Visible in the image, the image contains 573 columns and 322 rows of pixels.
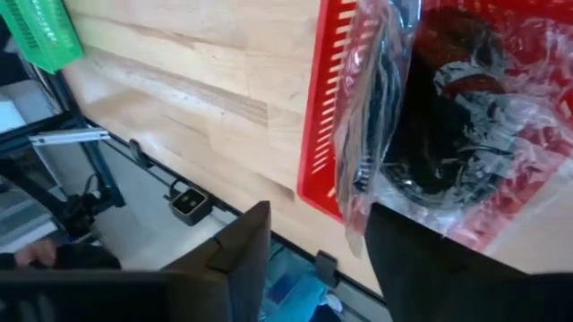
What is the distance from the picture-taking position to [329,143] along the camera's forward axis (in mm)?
194

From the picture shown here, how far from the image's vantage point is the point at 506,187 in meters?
0.166

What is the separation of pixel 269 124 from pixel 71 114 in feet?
1.944

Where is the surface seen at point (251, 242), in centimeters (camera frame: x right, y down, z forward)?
(-0.9, 2.0, 7.3)

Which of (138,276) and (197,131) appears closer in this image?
(138,276)

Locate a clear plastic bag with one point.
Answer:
(447, 134)

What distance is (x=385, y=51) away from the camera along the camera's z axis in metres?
0.136

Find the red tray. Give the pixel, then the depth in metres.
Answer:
(326, 116), 0.178 metres

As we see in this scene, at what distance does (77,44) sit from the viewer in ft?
1.501

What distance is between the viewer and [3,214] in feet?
12.040

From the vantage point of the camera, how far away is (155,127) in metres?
0.451

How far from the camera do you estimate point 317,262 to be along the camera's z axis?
34.7cm

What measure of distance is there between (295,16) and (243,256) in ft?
0.627

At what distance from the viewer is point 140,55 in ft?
1.206

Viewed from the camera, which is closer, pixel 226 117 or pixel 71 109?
pixel 226 117

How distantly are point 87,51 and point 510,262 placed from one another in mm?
606

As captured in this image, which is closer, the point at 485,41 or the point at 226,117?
the point at 485,41

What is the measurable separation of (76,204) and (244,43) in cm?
73.0

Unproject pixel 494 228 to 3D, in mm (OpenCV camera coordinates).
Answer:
(136, 43, 188)
